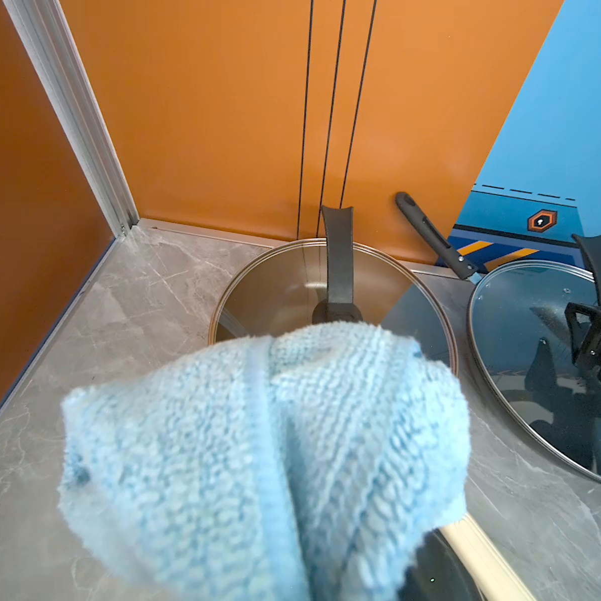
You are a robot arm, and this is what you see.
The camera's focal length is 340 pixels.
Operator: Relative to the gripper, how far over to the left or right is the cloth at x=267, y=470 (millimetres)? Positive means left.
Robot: 9
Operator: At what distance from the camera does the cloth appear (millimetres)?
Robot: 66
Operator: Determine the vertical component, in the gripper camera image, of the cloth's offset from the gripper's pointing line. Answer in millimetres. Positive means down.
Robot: -30
